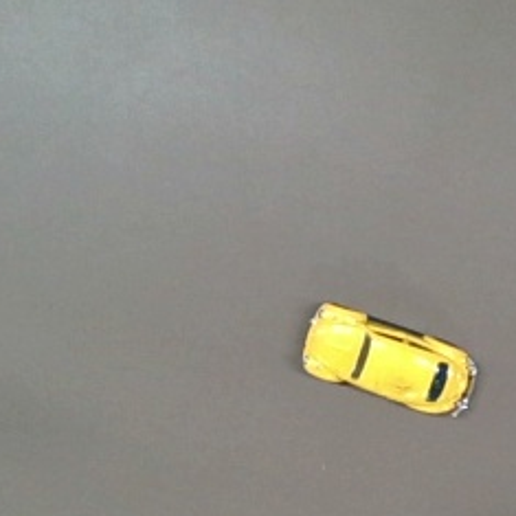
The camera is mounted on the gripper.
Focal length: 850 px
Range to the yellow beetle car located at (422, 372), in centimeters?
51.9 cm.
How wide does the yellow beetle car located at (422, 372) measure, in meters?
Around 0.042 m, I'd say.
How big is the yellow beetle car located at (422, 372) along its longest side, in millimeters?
Roughly 108 mm at its longest.
